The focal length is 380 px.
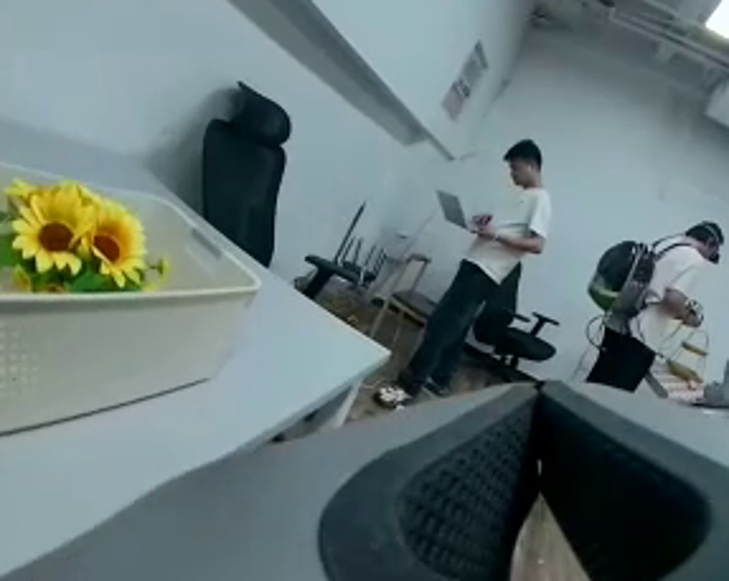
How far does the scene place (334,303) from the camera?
2544mm

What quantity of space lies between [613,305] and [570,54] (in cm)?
238.8

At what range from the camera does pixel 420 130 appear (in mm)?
2463

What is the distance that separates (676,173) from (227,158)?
3126mm

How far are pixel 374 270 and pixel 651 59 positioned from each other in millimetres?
2954

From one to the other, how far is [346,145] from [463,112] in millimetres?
1145

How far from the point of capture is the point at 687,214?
2.28 metres

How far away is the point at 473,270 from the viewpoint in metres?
2.08

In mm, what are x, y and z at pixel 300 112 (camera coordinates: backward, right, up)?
(-1653, -315, 749)

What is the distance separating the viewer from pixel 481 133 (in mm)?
2992

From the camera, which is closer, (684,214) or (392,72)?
(392,72)

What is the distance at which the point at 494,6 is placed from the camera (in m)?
1.99

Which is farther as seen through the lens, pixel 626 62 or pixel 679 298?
pixel 626 62

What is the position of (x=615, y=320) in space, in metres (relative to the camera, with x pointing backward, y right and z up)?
(-1.659, 1.219, -0.207)

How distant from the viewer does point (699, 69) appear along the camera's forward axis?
6.587 ft

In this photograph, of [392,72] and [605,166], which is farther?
[605,166]

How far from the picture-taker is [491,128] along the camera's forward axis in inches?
116.06

